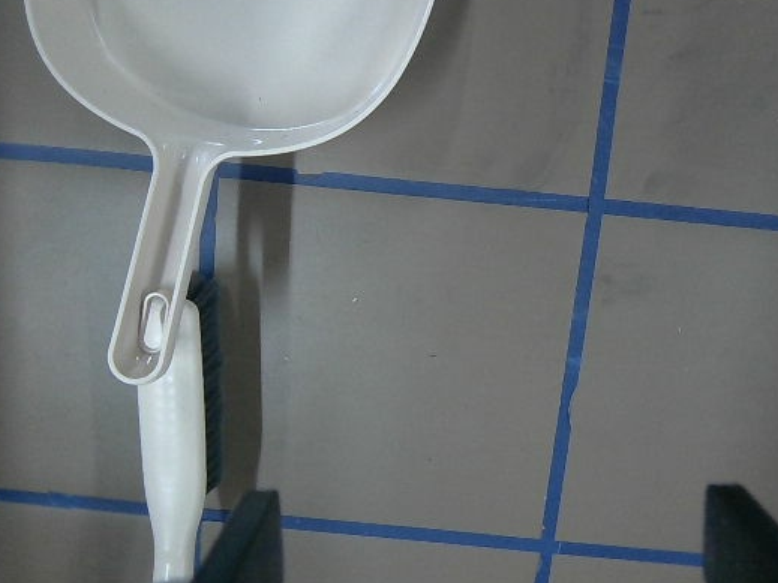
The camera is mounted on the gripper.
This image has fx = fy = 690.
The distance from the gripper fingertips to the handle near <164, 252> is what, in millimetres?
Around 277 mm to the handle near <164, 252>.

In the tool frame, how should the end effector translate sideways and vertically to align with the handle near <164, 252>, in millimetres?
The gripper should go 162 mm left and 39 mm up.

